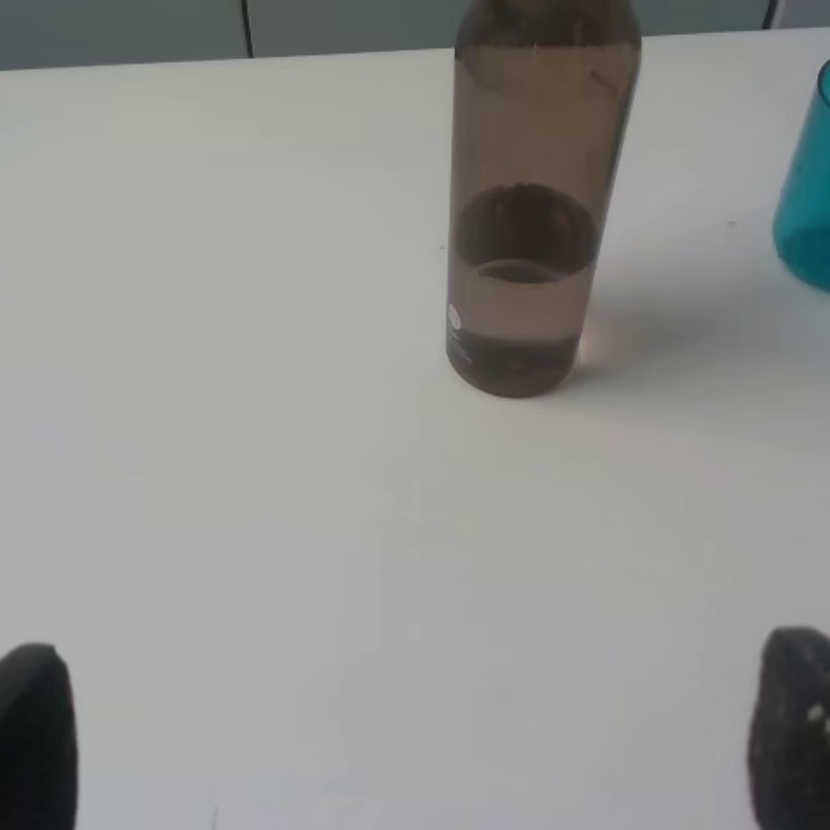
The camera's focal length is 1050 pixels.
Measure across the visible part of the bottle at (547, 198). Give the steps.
Physical size ≈ 5.9 cm
Endpoints: (451, 195), (609, 200)
Size in pixels = √((609 - 451)² + (200 - 195)²) = 158 px
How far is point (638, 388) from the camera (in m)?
0.480
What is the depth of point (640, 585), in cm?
41.5
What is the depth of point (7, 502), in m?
0.439
